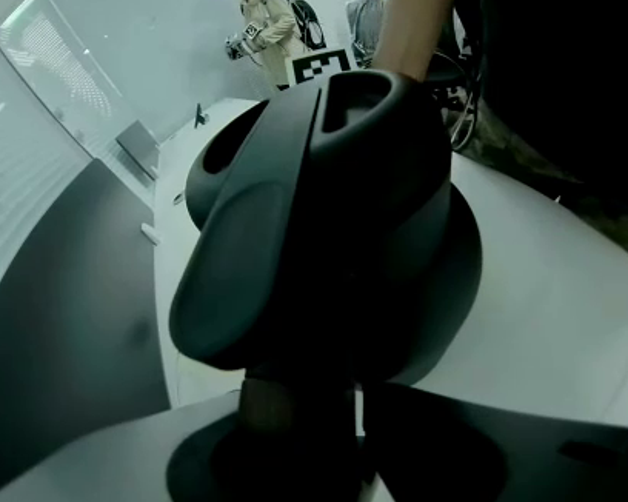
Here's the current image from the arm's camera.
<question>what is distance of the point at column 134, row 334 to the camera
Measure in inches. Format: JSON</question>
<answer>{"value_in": 11.8}</answer>
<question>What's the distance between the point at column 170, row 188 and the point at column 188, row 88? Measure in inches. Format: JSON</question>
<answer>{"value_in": 47.9}</answer>
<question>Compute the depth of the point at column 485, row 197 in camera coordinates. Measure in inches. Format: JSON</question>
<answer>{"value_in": 11.0}</answer>
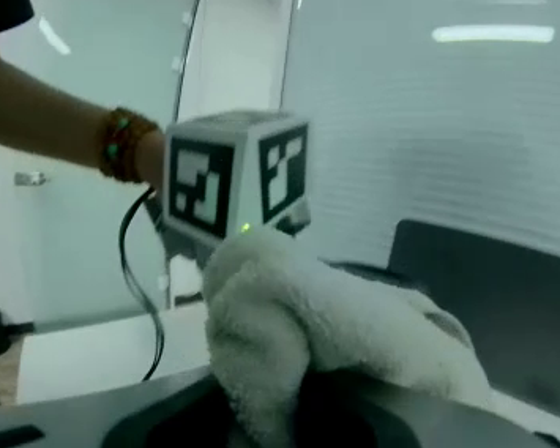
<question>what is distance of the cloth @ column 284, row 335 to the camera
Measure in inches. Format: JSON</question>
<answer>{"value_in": 3.1}</answer>
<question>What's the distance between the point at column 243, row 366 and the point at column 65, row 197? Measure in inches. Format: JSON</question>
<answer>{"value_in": 56.3}</answer>
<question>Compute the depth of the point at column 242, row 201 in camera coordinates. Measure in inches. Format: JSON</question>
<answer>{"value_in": 5.0}</answer>
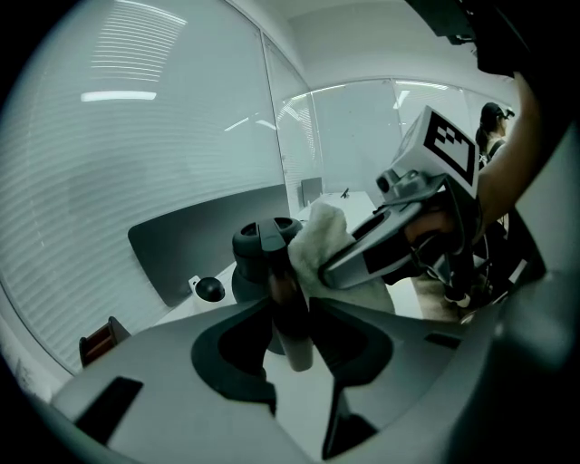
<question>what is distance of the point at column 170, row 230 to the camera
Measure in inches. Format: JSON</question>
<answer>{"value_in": 11.7}</answer>
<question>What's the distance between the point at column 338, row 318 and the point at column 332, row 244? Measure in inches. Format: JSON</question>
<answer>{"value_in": 2.4}</answer>
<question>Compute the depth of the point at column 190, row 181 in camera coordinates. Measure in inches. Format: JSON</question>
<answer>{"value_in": 14.9}</answer>
